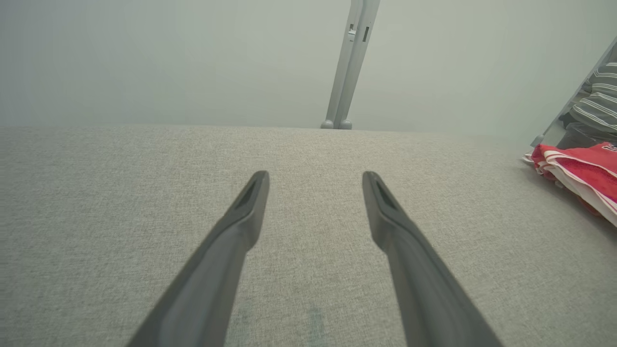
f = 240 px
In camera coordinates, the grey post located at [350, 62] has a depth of 62.8 centimeters.
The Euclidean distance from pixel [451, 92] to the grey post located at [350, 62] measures 38.8 centimeters.
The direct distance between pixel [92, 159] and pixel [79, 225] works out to 9.6 centimeters.
